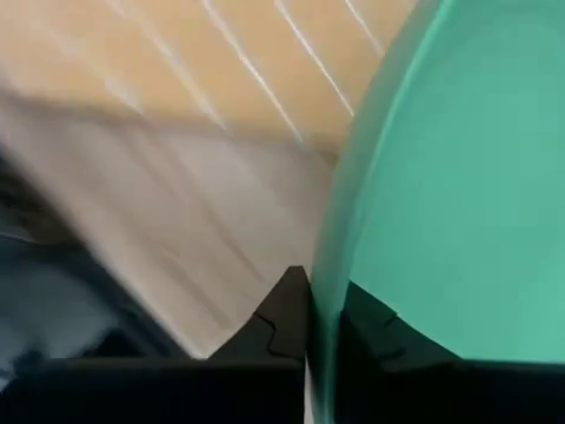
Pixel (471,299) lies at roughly 14 centimeters from the camera.
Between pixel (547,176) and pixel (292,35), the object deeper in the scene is pixel (292,35).
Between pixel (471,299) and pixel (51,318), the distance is 21 centimeters.
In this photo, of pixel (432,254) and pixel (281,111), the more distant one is pixel (281,111).
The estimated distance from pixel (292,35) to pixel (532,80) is 12 centimeters.
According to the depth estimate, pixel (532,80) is 13 centimeters from the camera.
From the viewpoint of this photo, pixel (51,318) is 21 centimeters away.
